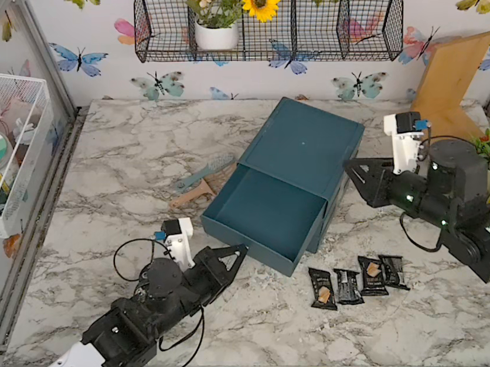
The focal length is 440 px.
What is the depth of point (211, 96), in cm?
125.2
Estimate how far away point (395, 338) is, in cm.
84.9
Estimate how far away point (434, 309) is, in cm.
88.6
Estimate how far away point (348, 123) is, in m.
0.892
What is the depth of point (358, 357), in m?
0.827
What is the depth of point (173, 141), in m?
1.158
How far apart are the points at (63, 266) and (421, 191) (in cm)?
74.1
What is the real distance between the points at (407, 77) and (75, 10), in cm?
83.9
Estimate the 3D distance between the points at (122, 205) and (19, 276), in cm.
26.5
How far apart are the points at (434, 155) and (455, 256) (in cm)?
13.0
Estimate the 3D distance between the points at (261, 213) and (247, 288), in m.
0.199
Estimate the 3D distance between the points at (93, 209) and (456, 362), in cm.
82.4
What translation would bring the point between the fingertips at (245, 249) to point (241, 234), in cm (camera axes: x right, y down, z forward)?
-0.5, -3.1, -2.7
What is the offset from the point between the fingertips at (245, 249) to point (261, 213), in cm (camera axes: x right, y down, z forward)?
2.8, -5.7, 4.1
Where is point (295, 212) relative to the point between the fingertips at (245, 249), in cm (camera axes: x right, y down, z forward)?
8.9, -5.9, 3.3
